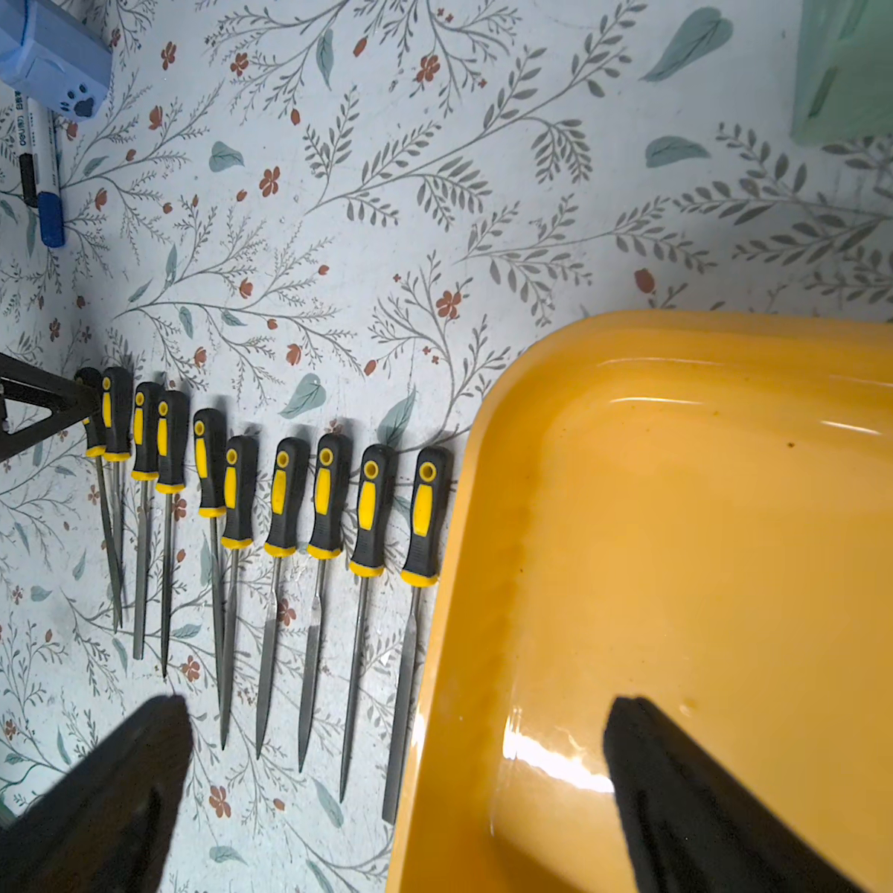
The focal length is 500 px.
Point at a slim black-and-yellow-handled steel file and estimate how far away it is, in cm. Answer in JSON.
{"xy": [292, 451], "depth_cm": 27.2}
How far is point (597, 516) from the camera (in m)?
0.21
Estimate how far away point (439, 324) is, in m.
0.25
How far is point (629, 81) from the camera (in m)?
0.21
